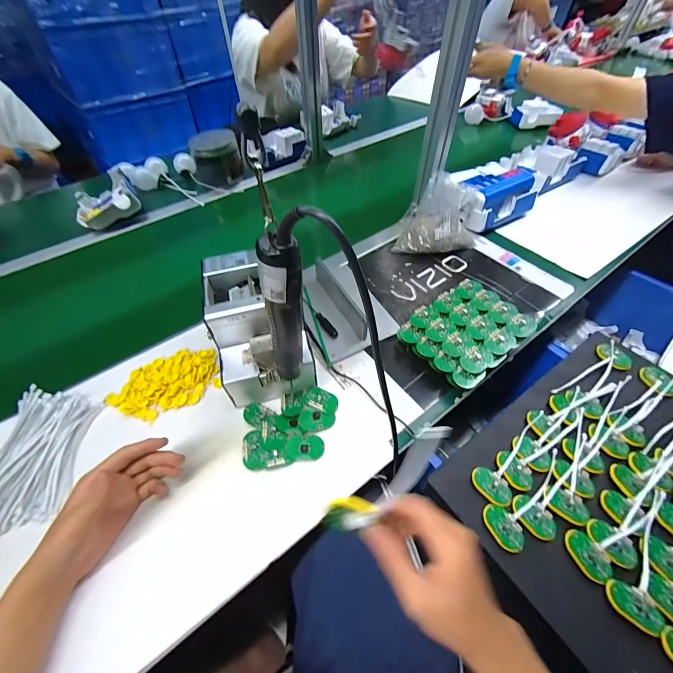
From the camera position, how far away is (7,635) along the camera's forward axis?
281 mm

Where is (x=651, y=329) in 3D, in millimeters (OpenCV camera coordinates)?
(860, -23, 900)

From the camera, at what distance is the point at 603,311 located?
985 millimetres

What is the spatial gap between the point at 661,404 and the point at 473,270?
0.37 meters

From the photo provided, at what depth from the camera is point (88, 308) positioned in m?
0.81

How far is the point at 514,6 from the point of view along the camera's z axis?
1532 mm

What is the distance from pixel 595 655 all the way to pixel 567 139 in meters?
1.09

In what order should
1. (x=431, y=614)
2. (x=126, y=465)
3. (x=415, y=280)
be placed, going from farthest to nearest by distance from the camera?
(x=415, y=280)
(x=126, y=465)
(x=431, y=614)

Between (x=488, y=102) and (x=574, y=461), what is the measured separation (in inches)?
46.96

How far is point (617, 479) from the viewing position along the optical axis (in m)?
0.47

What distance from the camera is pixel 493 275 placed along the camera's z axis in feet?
2.14

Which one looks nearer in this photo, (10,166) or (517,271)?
(517,271)

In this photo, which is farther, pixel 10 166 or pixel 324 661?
pixel 10 166

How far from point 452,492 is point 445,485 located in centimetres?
1.2

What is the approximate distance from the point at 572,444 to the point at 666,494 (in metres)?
0.12

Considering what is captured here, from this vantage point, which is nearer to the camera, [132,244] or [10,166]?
[132,244]

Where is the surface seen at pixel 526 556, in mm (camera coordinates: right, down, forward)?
(242, 280, 423)

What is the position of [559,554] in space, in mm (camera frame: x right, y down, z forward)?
(285, 279, 425)

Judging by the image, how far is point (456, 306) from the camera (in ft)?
1.74

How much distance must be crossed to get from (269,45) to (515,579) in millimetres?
1300

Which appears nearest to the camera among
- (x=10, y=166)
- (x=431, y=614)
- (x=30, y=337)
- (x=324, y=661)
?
(x=431, y=614)

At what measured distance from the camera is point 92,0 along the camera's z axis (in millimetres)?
1336

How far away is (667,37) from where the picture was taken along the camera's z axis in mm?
1504
